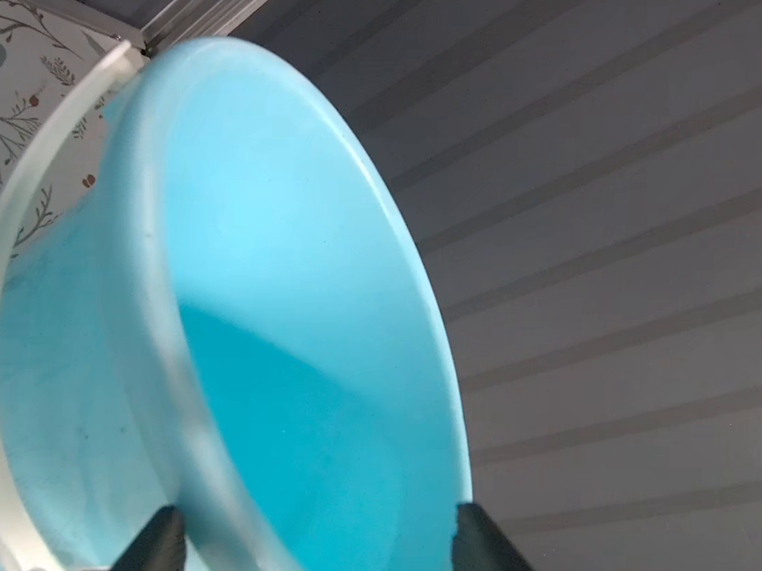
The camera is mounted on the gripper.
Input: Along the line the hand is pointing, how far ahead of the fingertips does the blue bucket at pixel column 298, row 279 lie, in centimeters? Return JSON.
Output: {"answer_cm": 13.8}
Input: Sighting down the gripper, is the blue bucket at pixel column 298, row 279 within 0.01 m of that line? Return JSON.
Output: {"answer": false}
